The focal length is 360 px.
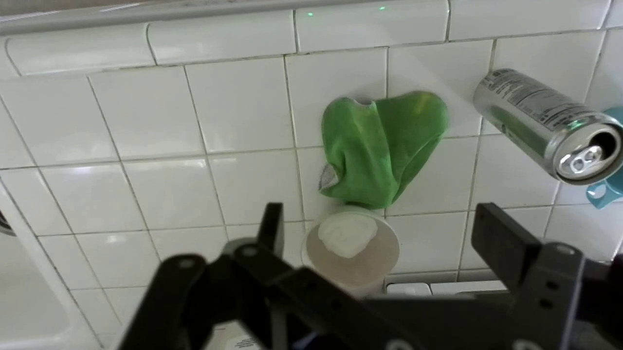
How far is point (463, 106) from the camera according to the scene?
1.336ft

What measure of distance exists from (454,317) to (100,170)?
0.484 metres

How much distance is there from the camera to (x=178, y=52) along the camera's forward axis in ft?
1.258

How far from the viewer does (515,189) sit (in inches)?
18.14

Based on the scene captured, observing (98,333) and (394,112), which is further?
(98,333)

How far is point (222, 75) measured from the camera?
395 mm

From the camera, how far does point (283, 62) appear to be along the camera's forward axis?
1.271ft

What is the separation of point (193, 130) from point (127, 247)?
229mm

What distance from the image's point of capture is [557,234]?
1.636ft

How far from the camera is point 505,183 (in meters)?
0.457

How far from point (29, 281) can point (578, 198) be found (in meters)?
0.882

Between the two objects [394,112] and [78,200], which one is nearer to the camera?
[394,112]

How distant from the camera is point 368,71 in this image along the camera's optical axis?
39.0 cm

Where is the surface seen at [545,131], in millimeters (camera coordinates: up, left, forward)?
(34, -181, 277)

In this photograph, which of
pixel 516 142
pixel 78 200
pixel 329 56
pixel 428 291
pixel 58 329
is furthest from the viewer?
pixel 58 329

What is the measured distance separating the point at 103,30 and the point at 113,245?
30.6cm

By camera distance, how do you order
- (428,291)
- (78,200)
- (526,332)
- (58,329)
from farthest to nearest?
1. (58,329)
2. (428,291)
3. (78,200)
4. (526,332)

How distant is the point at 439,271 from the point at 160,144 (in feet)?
1.414

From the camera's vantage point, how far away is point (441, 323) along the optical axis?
0.285 feet

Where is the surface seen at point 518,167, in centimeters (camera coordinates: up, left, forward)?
(1.0, -25.6, 44.4)

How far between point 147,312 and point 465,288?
1.798 feet

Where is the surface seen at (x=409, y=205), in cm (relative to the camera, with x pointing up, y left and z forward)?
(-4.1, -13.0, 47.8)

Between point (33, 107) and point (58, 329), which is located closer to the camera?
point (33, 107)
